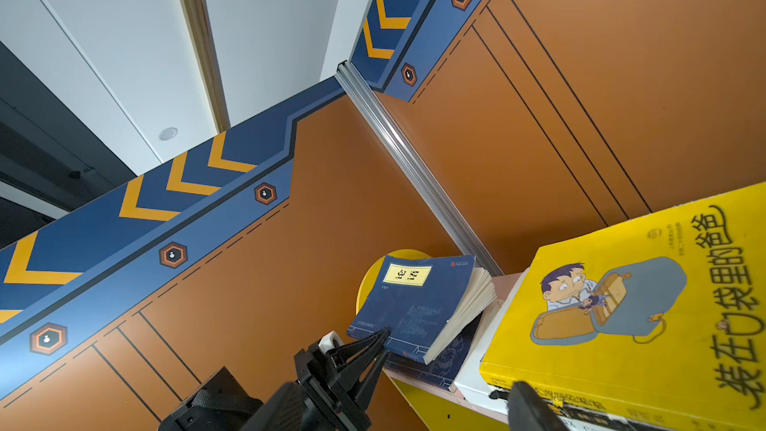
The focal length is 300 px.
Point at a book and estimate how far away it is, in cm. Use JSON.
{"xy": [426, 298], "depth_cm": 38.0}
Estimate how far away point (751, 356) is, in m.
0.132
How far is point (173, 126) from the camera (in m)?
2.233
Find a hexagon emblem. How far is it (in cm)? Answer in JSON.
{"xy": [48, 339], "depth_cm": 48.1}
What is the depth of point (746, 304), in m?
0.147
